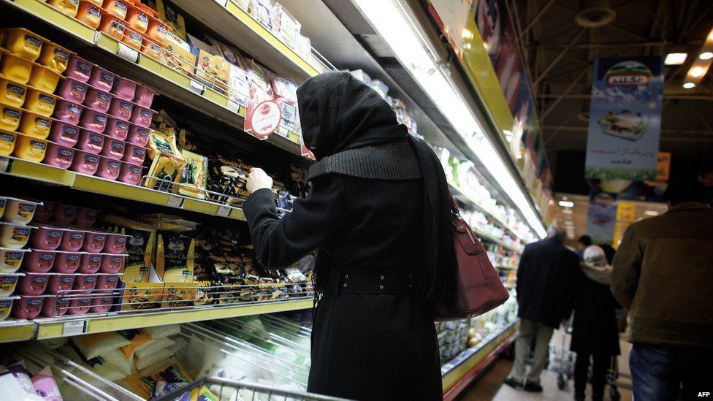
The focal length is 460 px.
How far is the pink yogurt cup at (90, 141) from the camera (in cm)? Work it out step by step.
Endpoints: (78, 137), (103, 146)
Physical size ≈ 7.1 cm
Size in the image = sqrt((103 - 78)^2 + (146 - 137)^2) = 27 px
Depth = focal length * physical size / size in the image = 460 * 7.1 / 27 = 121.0 cm
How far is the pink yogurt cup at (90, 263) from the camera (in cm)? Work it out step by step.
Endpoints: (80, 263), (101, 263)
Physical size ≈ 6.0 cm
Size in the image = 101 - 80 = 21 px
Depth = focal length * physical size / size in the image = 460 * 6.0 / 21 = 131.4 cm
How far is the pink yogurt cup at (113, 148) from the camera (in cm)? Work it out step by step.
Endpoints: (102, 148), (124, 153)
Physical size ≈ 6.3 cm
Size in the image = sqrt((124 - 102)^2 + (153 - 148)^2) = 23 px
Depth = focal length * physical size / size in the image = 460 * 6.3 / 23 = 126.0 cm
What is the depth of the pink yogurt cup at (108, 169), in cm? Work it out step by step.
Endpoints: (98, 165), (120, 171)
Physical size ≈ 6.4 cm
Size in the image = sqrt((120 - 98)^2 + (171 - 165)^2) = 23 px
Depth = focal length * physical size / size in the image = 460 * 6.4 / 23 = 128.0 cm
